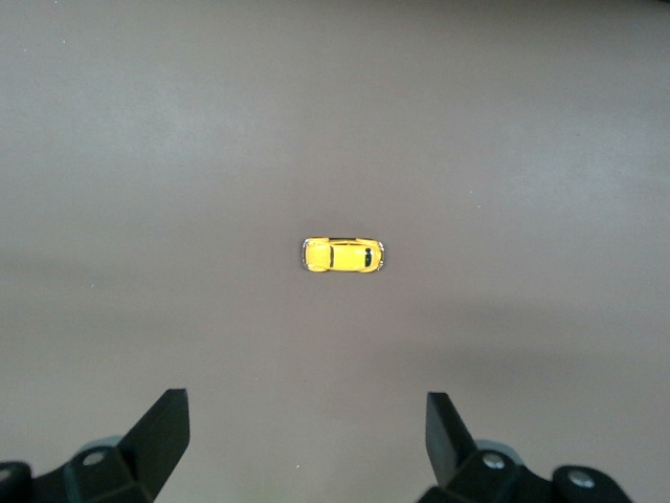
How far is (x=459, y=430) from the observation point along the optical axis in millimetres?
118

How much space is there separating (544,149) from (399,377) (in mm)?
388

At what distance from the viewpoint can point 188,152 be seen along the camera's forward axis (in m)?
0.567

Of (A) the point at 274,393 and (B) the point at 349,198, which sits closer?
(B) the point at 349,198

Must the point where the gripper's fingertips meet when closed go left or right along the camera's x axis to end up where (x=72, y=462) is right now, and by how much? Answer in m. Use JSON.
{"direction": "left", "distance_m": 0.065}

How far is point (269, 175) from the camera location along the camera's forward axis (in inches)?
22.45

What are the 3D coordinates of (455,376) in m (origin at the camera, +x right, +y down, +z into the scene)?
(0.177, 0.185, 0.605)

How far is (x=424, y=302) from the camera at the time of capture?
1.940ft

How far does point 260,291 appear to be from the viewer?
0.592 m

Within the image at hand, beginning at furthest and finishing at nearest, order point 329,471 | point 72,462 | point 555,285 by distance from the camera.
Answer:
1. point 329,471
2. point 555,285
3. point 72,462

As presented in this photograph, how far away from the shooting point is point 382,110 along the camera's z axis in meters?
0.557

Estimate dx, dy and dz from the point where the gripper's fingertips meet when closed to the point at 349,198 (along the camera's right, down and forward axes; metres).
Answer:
(0.027, -0.137, 0.410)

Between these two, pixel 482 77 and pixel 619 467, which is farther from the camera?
pixel 619 467

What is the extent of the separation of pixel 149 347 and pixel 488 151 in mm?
570

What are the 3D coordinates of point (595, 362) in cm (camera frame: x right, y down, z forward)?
(38.4, 16.3, 59.9)

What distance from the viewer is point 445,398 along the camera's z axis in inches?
5.59

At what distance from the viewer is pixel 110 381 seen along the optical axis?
0.611m

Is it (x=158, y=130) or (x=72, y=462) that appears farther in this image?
(x=158, y=130)

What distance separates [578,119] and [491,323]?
309 mm

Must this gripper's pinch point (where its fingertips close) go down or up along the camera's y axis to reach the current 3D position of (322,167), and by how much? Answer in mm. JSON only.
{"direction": "up", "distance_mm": 180}

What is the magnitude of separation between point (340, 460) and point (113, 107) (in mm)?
616

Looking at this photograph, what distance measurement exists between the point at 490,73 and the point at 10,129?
2.204ft

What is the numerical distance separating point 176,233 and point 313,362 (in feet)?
0.901

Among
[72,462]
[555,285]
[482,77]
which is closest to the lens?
[72,462]

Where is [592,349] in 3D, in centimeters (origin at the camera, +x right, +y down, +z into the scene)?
(37.8, 14.3, 59.7)

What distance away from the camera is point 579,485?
9.5 cm

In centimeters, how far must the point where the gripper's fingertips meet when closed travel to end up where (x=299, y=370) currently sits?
46.0
